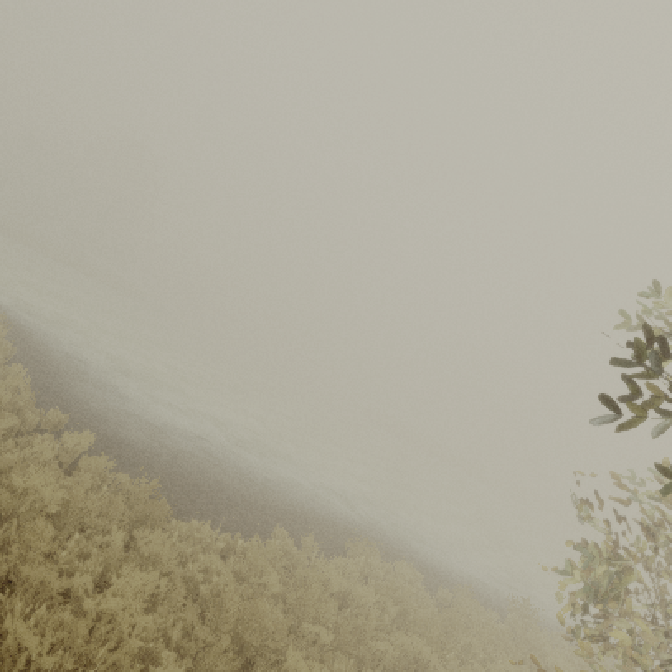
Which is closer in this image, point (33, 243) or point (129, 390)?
point (129, 390)

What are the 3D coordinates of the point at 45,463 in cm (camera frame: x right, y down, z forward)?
(-460, 200, 796)

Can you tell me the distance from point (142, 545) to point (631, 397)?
19.8 ft

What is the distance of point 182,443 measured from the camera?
14099 millimetres

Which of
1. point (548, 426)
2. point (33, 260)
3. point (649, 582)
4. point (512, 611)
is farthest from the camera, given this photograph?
point (548, 426)

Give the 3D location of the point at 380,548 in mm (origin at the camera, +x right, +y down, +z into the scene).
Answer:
(1061, 5604, 14702)

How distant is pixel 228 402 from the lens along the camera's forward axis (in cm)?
2540

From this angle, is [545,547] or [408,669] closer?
[408,669]

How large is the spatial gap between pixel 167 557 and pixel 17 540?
187cm

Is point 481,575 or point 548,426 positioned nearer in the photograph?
point 481,575

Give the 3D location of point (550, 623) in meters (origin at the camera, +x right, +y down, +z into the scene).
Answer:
(6.12, 8.36, 17.07)

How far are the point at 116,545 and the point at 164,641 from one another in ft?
4.56

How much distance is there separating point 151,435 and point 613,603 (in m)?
10.3

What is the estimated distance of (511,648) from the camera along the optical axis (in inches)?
444

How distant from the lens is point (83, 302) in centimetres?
3172

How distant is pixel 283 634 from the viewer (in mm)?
7060

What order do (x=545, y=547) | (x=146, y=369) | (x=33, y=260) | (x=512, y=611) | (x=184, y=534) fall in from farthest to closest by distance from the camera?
1. (x=33, y=260)
2. (x=545, y=547)
3. (x=146, y=369)
4. (x=512, y=611)
5. (x=184, y=534)

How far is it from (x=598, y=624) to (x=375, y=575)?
19.7 ft

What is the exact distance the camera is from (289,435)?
25715 mm

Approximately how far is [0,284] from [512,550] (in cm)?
2734

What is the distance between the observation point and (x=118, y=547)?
258 inches
